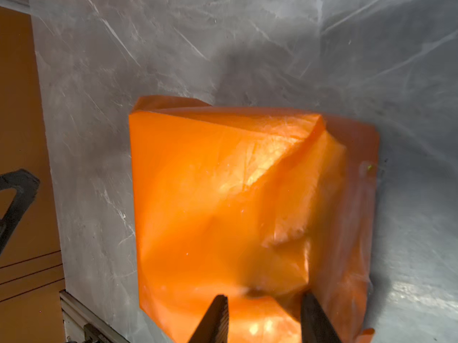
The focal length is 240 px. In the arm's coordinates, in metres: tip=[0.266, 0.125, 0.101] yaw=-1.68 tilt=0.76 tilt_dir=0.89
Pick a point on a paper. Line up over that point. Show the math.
Paper: at (223, 191)
Spot straight below the gripper: (270, 298)
Gap right in the picture ≈ -0.027 m
Gap up in the picture ≈ 0.038 m
Picture right, in the arm's axes = (cos(yaw), sin(yaw)) = (cos(-1.68), sin(-1.68)) = (-0.109, -0.994)
Picture up, in the arm's axes = (-sin(yaw), cos(yaw)) = (0.994, -0.109)
Move = gap right × picture right + gap up × picture up = -0.027 × (-0.109, -0.994) + 0.038 × (0.994, -0.109) = (0.041, 0.023) m
Target = tip + move = (0.266, 0.125) + (0.041, 0.023) = (0.307, 0.148) m
Distance to move = √(0.041² + 0.023²) = 0.047 m
Already lined up (within 0.02 m)? 0.047 ≥ 0.02, so no
